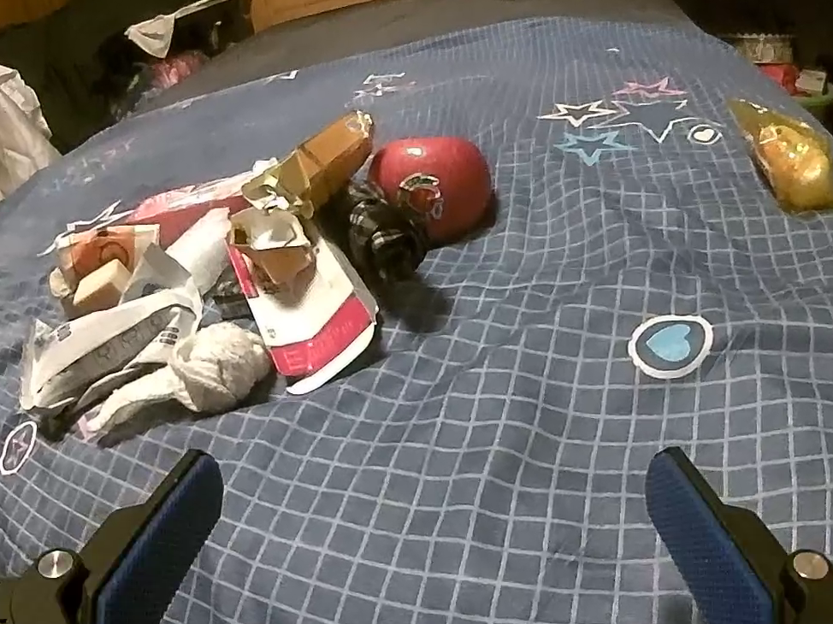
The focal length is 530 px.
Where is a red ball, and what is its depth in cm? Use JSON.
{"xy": [435, 176], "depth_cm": 31.2}
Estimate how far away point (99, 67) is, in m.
1.447
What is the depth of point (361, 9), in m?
1.597
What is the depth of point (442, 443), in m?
0.208
